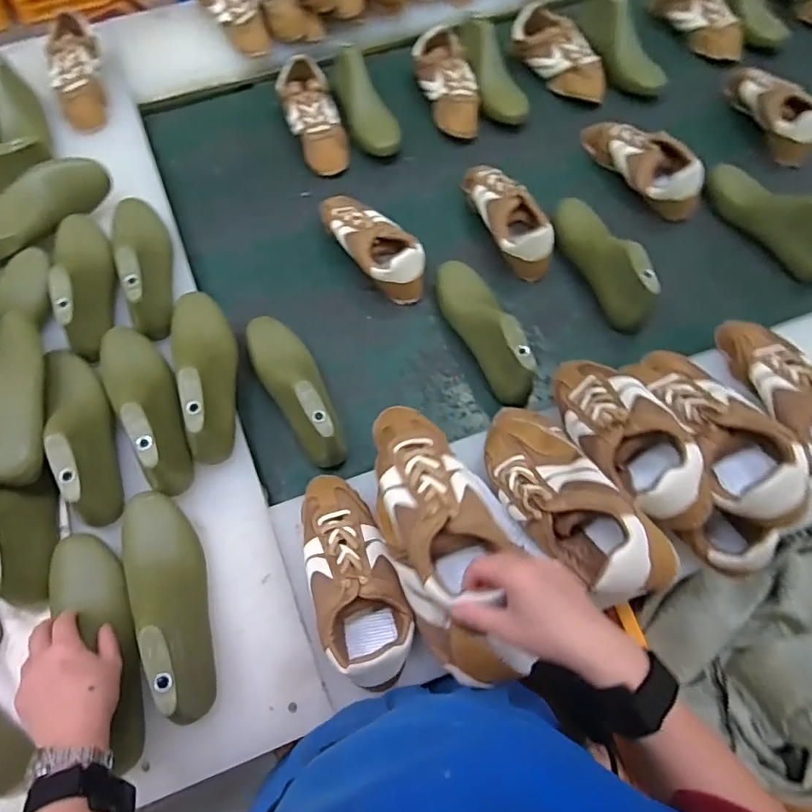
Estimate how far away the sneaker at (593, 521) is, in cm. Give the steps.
Opposite edges: (493, 418), (666, 589)
Physical size across the view ≈ 26.0 cm
Size in the image = √((666 - 493)² + (589 - 418)²) = 243 px
Focal length ≈ 510 px
Depth = focal length · physical size / size in the image = 510 · 26.0 / 243 = 54.6 cm
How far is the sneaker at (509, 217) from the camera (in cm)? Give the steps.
Opposite edges: (473, 167), (542, 277)
Physical size across the view ≈ 20.4 cm
Size in the image = √((542 - 473)² + (277 - 167)²) = 130 px
Depth = focal length · physical size / size in the image = 510 · 20.4 / 130 = 80.0 cm
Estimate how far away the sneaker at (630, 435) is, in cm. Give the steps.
Opposite edges: (559, 367), (710, 515)
Physical size across the view ≈ 23.2 cm
Size in the image = √((710 - 559)² + (515 - 367)²) = 211 px
Depth = focal length · physical size / size in the image = 510 · 23.2 / 211 = 56.1 cm
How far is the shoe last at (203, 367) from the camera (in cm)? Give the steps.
Opposite edges: (193, 293), (224, 461)
Physical size across the view ≈ 21.7 cm
Size in the image = √((224 - 193)² + (461 - 293)²) = 171 px
Depth = focal length · physical size / size in the image = 510 · 21.7 / 171 = 64.7 cm
